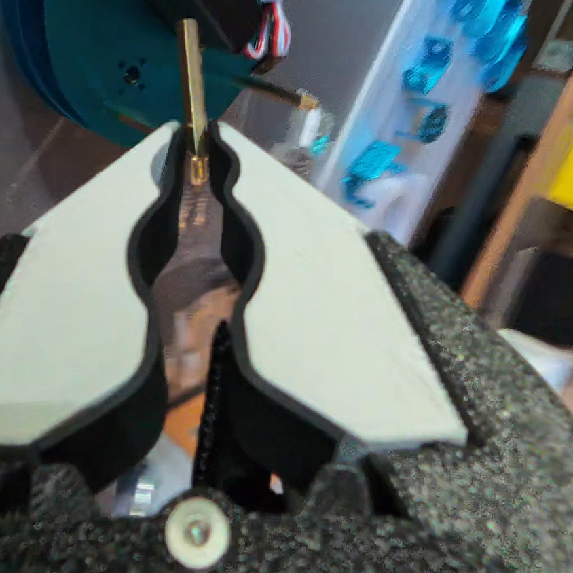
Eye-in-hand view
How much distance lies between the brass standoff seen at (195, 89) and the spot at pixel (428, 98), point to point? No need to be exact. Say it as you would aloud. Answer: Four hundred fifty-one millimetres
Looking at this photo, is the spot at pixel (546, 466) farther from the camera than the brass standoff seen at (195, 89)? Answer: No
does the spot at pixel (309, 62) sit further than 800 millimetres away from the lens Answer: No
